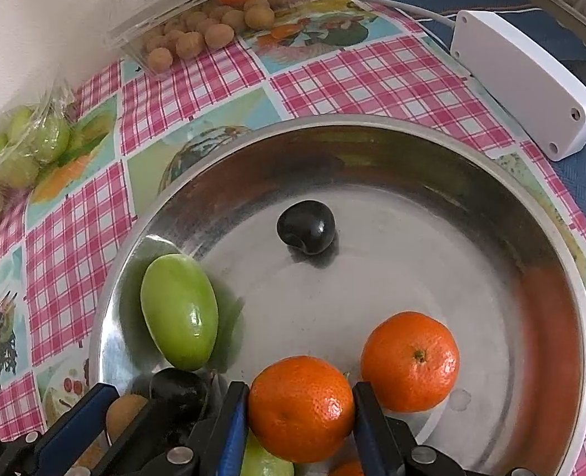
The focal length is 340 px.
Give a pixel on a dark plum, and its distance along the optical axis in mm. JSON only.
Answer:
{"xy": [306, 227], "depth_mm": 156}

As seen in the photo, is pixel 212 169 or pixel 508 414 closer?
pixel 508 414

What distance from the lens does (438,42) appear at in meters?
0.223

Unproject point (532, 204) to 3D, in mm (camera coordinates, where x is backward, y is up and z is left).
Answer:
(-124, 20, -105)

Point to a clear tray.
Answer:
(210, 4)

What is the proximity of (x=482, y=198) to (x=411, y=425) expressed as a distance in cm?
11.0

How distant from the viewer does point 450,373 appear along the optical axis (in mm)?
108

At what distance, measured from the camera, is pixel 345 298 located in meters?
0.159

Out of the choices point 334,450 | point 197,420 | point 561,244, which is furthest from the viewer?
point 197,420

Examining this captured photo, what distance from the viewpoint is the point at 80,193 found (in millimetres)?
236

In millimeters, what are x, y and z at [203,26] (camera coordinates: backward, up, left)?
(-266, 200, 80)

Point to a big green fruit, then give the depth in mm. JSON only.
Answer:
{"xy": [179, 312], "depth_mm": 142}

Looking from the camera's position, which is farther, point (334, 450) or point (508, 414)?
point (508, 414)

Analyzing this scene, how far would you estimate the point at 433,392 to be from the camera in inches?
4.18

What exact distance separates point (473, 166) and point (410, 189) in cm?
3.6

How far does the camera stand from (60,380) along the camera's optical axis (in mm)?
176

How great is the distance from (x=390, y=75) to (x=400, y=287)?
0.151 meters

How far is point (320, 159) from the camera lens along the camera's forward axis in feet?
0.573

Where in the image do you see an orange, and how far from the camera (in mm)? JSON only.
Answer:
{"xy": [302, 409], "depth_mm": 91}

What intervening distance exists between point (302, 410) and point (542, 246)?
121mm

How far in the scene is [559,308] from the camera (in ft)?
0.364
